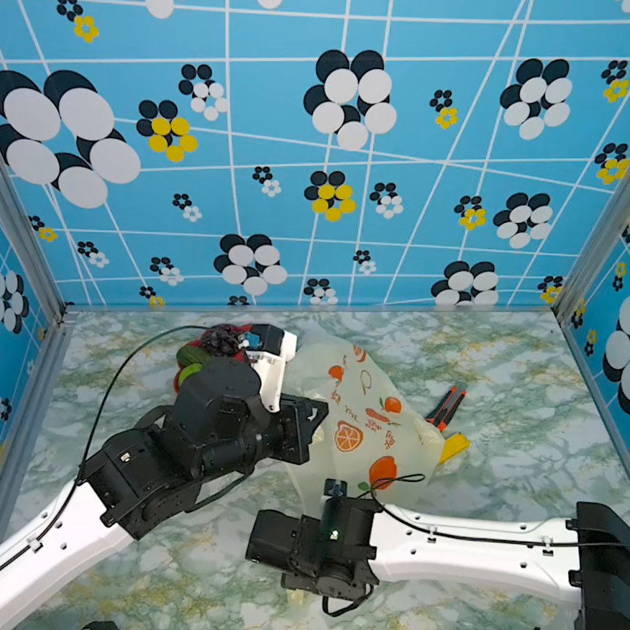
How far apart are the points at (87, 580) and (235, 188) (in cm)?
75.2
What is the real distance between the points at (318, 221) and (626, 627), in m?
0.86
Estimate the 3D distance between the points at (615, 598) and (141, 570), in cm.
68.3
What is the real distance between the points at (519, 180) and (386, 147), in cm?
27.3
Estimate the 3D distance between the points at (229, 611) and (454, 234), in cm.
84.5
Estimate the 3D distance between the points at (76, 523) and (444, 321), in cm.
97.4
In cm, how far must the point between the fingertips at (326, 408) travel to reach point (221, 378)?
21.4
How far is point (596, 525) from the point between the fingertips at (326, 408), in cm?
29.9
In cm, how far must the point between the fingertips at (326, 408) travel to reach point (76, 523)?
31.8
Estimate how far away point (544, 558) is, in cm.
44.4
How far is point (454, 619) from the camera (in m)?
0.81
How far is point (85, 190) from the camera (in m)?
1.04
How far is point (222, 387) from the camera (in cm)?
46.0
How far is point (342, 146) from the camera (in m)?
0.97
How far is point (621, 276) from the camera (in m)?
1.07
